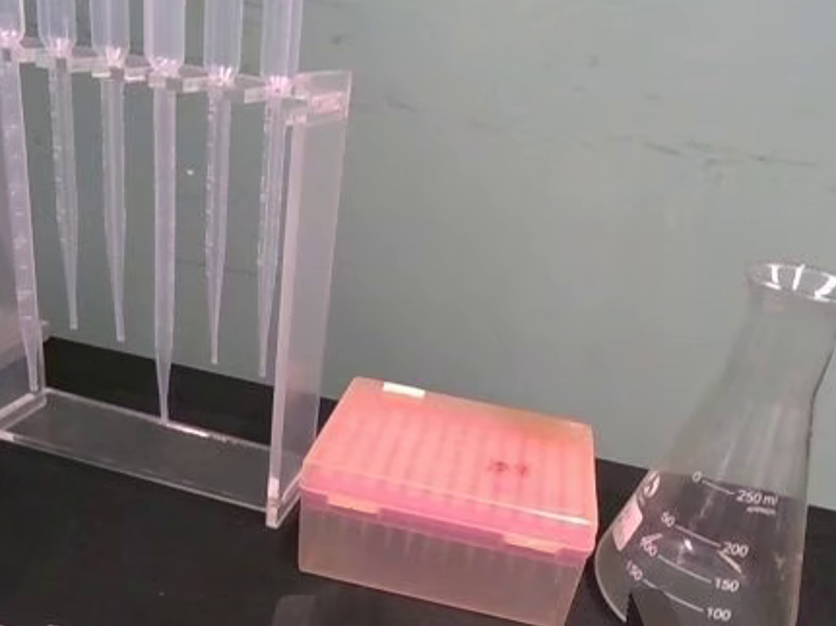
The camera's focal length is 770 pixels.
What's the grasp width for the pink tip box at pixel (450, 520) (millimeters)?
~117 millimeters
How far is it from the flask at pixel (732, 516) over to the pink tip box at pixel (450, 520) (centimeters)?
~10.8 centimeters
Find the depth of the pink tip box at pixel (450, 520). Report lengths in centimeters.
~29.9 centimeters
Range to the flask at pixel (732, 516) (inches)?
~11.5 inches
